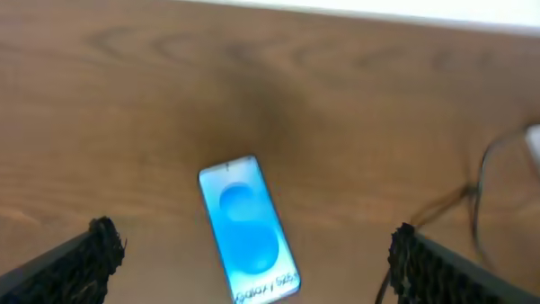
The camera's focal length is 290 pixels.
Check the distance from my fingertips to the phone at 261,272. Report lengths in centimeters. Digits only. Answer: 23.5
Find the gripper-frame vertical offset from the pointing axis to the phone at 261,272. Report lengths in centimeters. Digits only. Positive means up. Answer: -18.5
